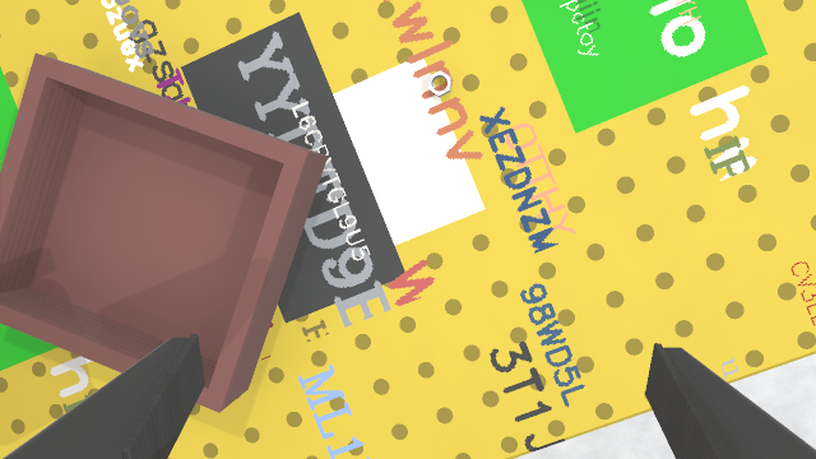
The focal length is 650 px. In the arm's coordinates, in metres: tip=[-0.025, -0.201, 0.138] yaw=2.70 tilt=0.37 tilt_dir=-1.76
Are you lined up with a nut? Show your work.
Nut: at (440, 75)
Going straight down, the gripper lands at: (463, 257)
Error right in the image: about -0.011 m
Error up in the image: about 0.080 m
Image right, in the arm's axes = (cos(yaw), sin(yaw)) = (cos(2.70), sin(2.70)) = (-0.904, 0.427)
Image up, in the arm's axes = (-sin(yaw), cos(yaw)) = (-0.427, -0.904)
Move = error right * image right + error up * image up = -0.011 * (-0.904, 0.427) + 0.080 * (-0.427, -0.904) = (-0.024, -0.077) m
New position = tip + move = (-0.025, -0.201) + (-0.024, -0.077) = (-0.049, -0.278) m
Length of the move = sqrt((-0.024)^2 + (-0.077)^2) = 0.081 m
Lined up (within 0.02 m)? 0.081 >= 0.02, so no
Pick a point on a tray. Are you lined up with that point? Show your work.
Tray: at (145, 225)
Going straight down, the gripper lands at: (463, 257)
Error right in the image: about -0.149 m
Error up in the image: about 0.011 m
Image right, in the arm's axes = (cos(yaw), sin(yaw)) = (cos(2.70), sin(2.70)) = (-0.904, 0.427)
Image up, in the arm's axes = (-sin(yaw), cos(yaw)) = (-0.427, -0.904)
Move = error right * image right + error up * image up = -0.149 * (-0.904, 0.427) + 0.011 * (-0.427, -0.904) = (0.130, -0.074) m
New position = tip + move = (-0.025, -0.201) + (0.130, -0.074) = (0.105, -0.275) m
Length of the move = sqrt(0.130^2 + (-0.074)^2) = 0.150 m
Lined up (within 0.02 m)? 0.150 >= 0.02, so no
